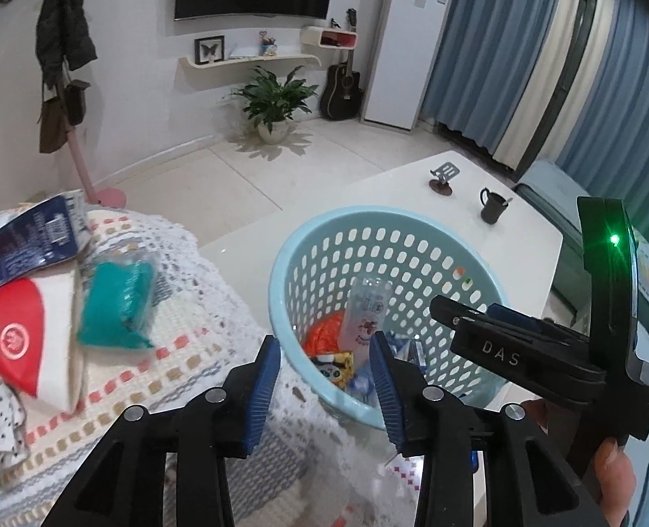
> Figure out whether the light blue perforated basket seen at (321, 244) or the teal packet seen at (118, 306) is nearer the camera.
teal packet
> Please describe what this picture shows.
The picture shows a room seen from a gripper's camera, with a light blue perforated basket holding several items, packaged goods on a patterned cloth to the left, and a plant, a guitar and curtains in the background.
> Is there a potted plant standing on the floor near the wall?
Yes, a potted plant stands on the floor near the wall.
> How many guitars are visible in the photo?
One guitar
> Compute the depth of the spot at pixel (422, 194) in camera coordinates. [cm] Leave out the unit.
87.1
